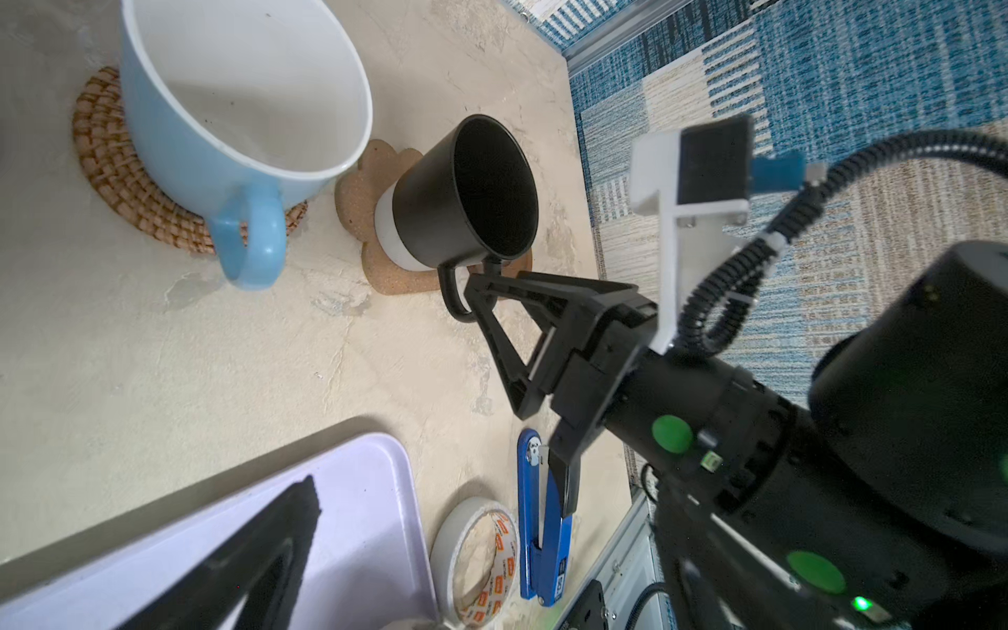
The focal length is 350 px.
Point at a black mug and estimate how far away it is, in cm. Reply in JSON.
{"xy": [457, 215], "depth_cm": 20.6}
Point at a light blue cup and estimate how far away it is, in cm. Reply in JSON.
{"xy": [253, 163], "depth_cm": 12.6}
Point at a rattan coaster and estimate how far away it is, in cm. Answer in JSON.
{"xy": [110, 163], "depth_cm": 17.4}
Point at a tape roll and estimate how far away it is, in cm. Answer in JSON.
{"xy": [474, 609], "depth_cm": 30.4}
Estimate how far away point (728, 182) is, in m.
0.134
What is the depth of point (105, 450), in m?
0.164
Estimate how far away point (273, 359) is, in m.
0.220
